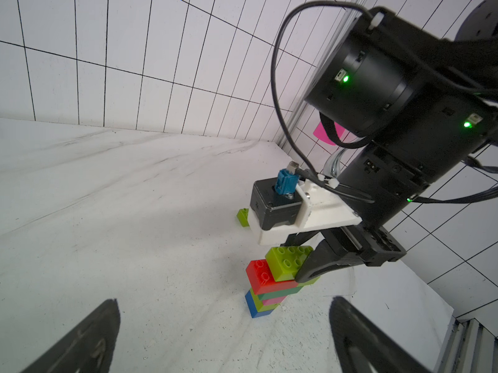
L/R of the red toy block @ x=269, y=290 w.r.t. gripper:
right
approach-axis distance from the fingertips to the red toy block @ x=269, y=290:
0.113m
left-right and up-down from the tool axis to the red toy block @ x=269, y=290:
right 0.061m, down 0.132m
